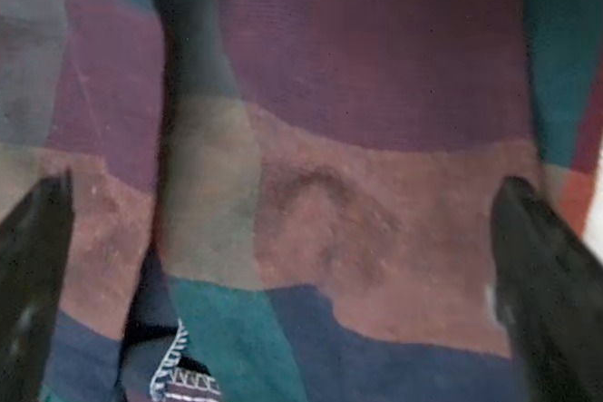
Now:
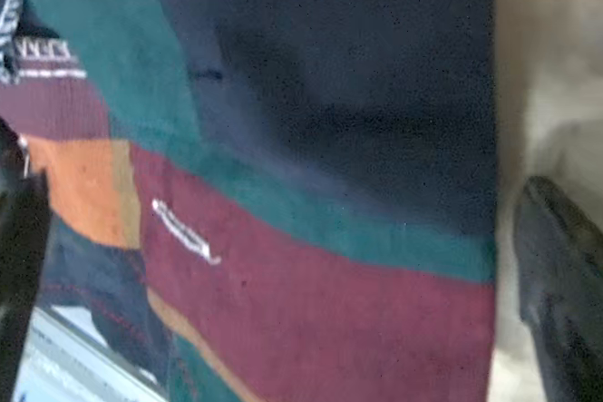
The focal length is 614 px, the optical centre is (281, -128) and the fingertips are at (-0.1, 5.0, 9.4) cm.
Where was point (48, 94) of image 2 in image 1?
out of view
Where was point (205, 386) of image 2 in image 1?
out of view
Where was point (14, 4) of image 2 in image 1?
[179, 346]
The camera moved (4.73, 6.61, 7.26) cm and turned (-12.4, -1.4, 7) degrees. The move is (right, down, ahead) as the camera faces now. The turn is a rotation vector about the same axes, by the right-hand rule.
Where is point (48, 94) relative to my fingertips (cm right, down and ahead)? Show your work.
Match in image 1: out of view, so can't triangulate
Depth ≈ 14.3 cm
Right of the camera ≈ -5.4 cm
Down from the camera ≈ 4.9 cm
From the fingertips = (right, down, depth) − fingertips = (-5.4, 4.9, 14.3) − (-0.1, 5.0, 9.4) = (-5.3, -0.1, 4.9) cm
Between the fingers? no
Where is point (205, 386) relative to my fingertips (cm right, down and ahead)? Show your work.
Match in image 1: out of view, so can't triangulate
Depth ≈ 14.0 cm
Right of the camera ≈ -1.7 cm
Down from the camera ≈ 11.0 cm
From the fingertips = (right, down, depth) − fingertips = (-1.7, 11.0, 14.0) − (-0.1, 5.0, 9.4) = (-1.6, 6.0, 4.6) cm
Between the fingers? no
